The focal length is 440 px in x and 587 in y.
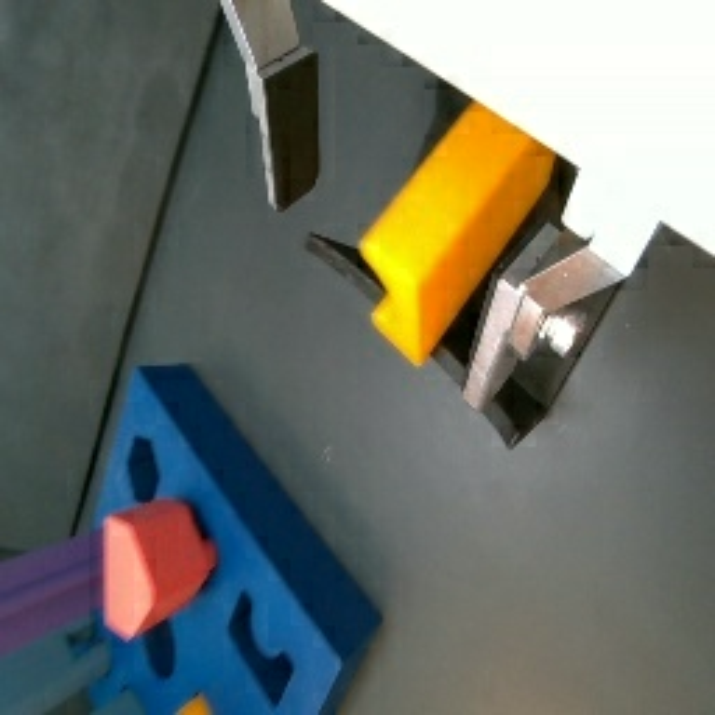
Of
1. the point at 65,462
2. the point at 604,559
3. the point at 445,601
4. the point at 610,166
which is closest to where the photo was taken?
the point at 610,166

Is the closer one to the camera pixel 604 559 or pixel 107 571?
pixel 604 559

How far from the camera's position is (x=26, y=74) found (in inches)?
13.23

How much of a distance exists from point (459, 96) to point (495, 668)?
23.7 cm

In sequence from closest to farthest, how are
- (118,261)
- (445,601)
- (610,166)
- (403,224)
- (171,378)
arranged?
(610,166) < (403,224) < (445,601) < (171,378) < (118,261)

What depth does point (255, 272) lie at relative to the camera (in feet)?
1.10

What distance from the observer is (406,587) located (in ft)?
0.89

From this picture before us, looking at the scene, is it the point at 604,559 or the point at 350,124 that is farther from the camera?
the point at 350,124

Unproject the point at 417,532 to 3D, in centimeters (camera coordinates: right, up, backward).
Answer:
(4.2, -7.9, -26.8)

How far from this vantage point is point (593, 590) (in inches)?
8.54

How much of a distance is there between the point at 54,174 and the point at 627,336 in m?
0.42

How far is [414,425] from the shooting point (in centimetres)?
26.8

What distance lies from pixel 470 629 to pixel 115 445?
288 mm

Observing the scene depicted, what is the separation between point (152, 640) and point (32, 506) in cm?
22.4

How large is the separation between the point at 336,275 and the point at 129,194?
8.26 inches

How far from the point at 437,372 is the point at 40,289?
360mm

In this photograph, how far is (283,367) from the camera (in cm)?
32.3

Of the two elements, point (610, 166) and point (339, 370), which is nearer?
point (610, 166)

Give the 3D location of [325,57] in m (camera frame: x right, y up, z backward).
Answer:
(-0.016, 0.156, -0.299)

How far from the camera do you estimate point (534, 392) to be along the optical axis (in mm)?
223

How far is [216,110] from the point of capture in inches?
14.06

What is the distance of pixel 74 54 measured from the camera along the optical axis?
0.34 meters

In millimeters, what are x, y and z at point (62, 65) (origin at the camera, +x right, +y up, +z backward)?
(-223, 172, -337)
